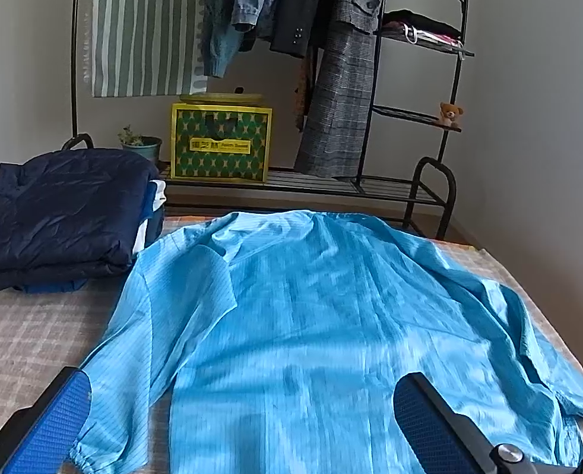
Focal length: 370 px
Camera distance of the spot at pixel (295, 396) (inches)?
approximately 16.1 in

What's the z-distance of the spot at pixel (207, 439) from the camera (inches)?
approximately 13.2 in

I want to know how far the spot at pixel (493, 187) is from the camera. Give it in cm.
approximately 156.1 cm

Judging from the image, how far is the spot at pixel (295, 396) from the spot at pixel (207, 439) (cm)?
approximately 12.1 cm

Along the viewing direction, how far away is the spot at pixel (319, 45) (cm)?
approximately 102.1 cm

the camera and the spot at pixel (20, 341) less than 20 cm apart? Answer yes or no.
no

